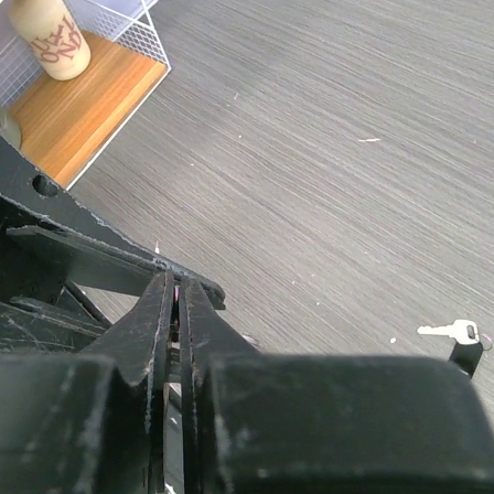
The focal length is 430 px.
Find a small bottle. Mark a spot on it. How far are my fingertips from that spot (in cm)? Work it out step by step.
Where the fingertips would meet: pixel (175, 288), depth ≈ 14.9 cm
Small bottle: pixel (41, 17), depth ≈ 57.1 cm
Forward = object depth - fingertip depth = 57.1 - 14.9 = 42.2 cm
Right of the fingertips ≈ -18.7 cm
Down from the fingertips ≈ -31.0 cm
Distance = √(forward² + right² + down²) = √(42.2² + (-18.7)² + (-31.0)²) = 55.6 cm
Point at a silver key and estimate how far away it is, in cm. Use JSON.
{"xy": [464, 331], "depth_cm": 41.7}
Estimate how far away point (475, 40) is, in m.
0.54
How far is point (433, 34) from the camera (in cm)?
55.7
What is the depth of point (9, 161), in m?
0.15
